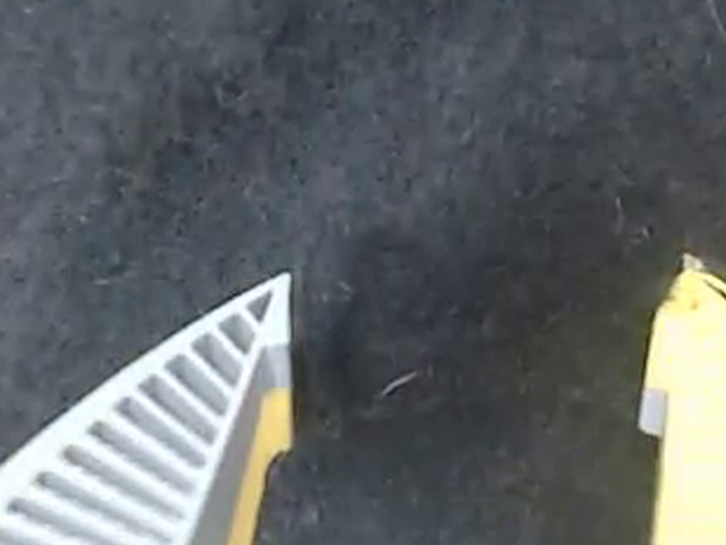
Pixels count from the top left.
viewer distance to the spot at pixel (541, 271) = 13.7cm
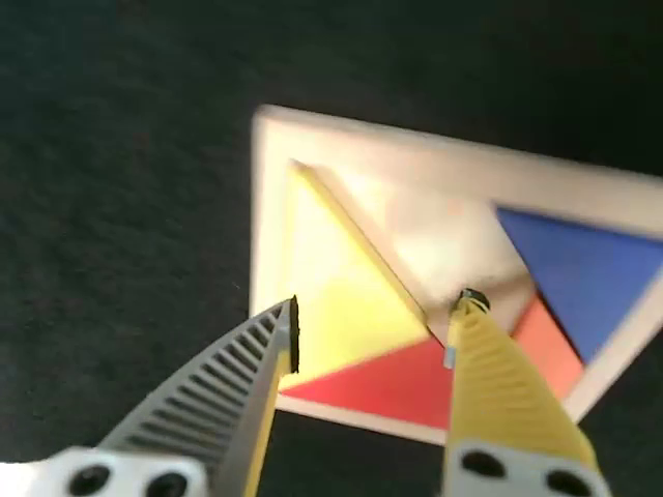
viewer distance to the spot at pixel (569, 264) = 12.8cm
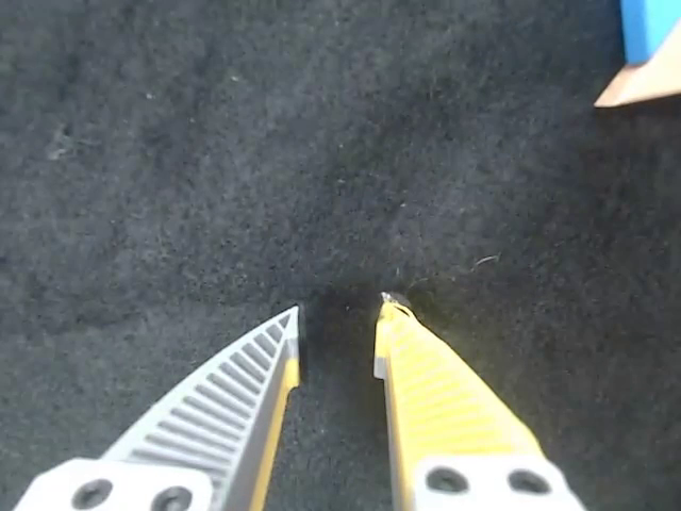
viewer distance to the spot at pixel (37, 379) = 13.4cm
